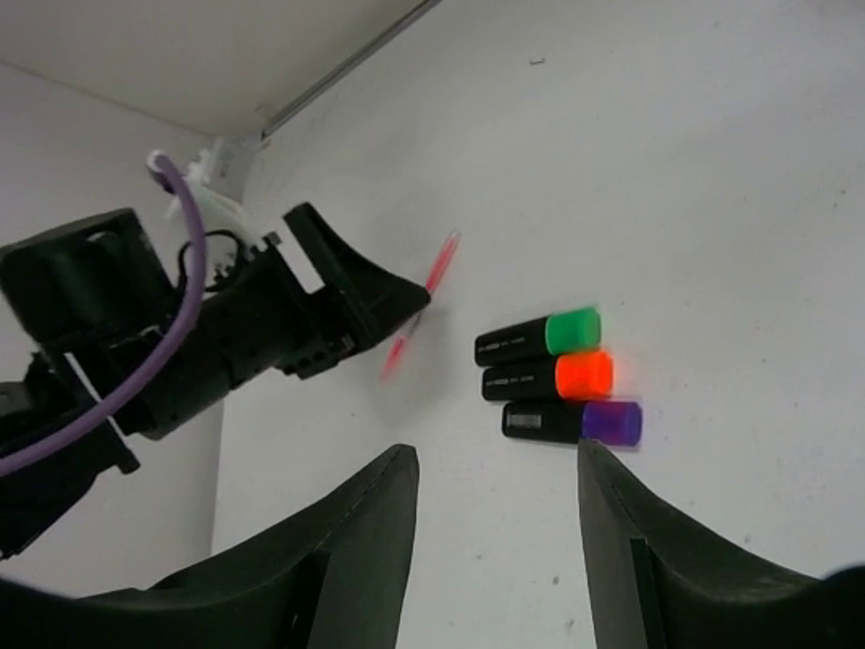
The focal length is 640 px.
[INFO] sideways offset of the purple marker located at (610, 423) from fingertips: right by 5.8 cm
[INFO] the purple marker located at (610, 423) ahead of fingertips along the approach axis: 13.1 cm
